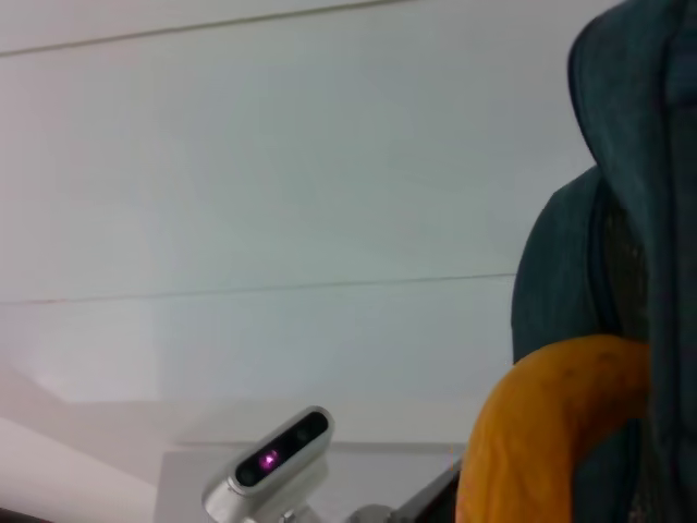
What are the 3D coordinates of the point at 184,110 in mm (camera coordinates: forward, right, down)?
(487, -126, -112)

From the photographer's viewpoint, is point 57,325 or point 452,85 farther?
point 57,325

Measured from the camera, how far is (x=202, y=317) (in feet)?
2.322

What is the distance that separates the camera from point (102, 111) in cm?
48.6

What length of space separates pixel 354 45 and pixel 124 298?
0.378 m

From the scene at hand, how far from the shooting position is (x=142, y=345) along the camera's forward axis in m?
0.748

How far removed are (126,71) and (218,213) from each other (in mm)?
153

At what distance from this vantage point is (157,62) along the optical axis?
45.4 cm

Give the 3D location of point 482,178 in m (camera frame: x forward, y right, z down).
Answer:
(0.536, 0.103, -0.069)

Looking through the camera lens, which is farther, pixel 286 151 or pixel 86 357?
pixel 86 357

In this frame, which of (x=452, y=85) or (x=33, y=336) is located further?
(x=33, y=336)

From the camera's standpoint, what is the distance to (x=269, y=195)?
1.835ft

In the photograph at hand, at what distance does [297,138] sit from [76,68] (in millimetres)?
160

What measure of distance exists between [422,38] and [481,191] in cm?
15.6

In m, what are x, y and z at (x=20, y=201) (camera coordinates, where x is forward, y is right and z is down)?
(0.564, -0.284, -0.053)

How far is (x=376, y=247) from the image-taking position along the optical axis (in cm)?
61.1

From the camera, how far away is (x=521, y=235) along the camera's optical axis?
58.7cm

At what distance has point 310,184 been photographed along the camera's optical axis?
54.8 cm

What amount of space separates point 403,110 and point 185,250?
10.08 inches

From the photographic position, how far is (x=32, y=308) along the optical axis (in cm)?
69.2
